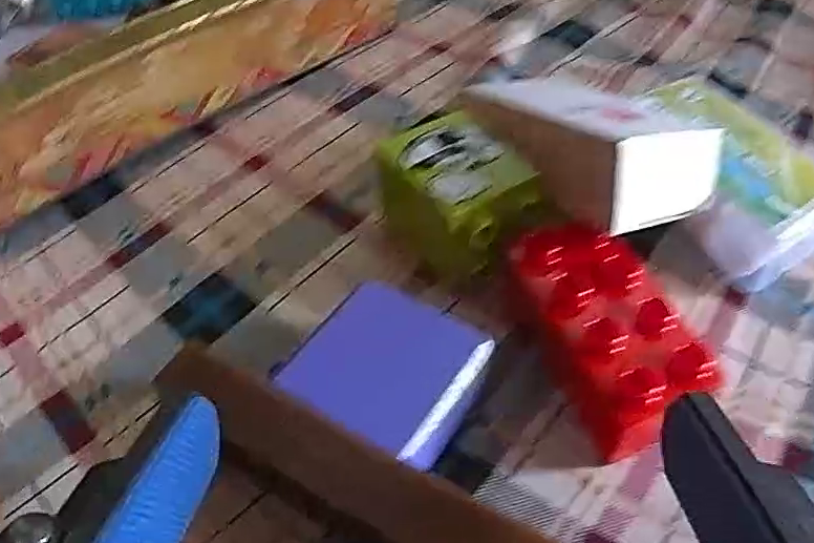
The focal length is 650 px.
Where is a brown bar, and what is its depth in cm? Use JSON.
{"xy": [368, 499], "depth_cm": 11.5}
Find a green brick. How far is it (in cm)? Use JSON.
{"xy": [452, 183], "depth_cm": 17.3}
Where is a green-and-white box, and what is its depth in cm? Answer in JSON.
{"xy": [763, 183], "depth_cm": 18.1}
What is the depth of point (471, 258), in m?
0.17
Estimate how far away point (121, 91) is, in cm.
20.8
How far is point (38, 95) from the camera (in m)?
0.18
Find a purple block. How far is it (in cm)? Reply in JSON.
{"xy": [387, 369], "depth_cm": 14.2}
